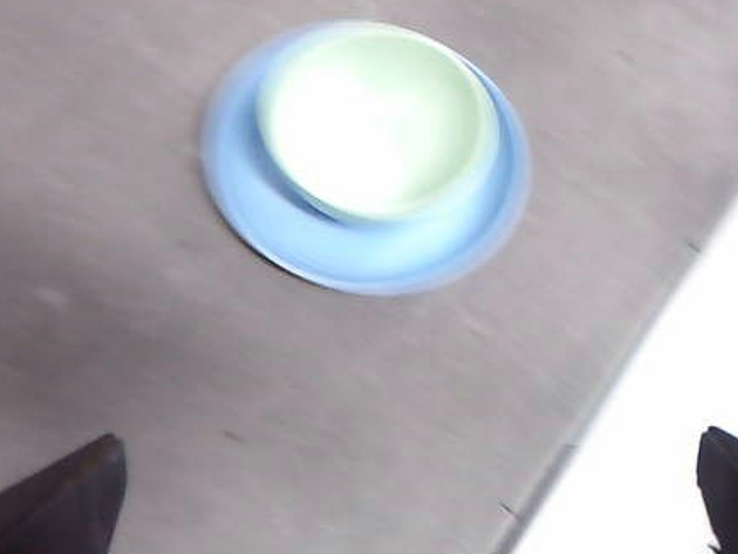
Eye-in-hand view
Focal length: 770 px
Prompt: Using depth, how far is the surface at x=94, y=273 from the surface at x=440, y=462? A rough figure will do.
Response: Close to 0.23 m.

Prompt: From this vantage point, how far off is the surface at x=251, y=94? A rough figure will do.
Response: I'd estimate 0.52 m.

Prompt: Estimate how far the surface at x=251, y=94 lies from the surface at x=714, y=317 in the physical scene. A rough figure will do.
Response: 0.34 m

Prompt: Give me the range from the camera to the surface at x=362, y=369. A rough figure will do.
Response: Estimated at 0.46 m.

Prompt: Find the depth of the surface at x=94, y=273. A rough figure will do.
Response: Somewhere near 0.47 m.

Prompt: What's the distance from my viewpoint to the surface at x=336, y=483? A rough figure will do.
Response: About 0.43 m.

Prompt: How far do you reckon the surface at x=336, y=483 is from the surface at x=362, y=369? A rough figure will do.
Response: approx 0.07 m

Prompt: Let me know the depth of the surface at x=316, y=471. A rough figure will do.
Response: It's about 0.44 m away.

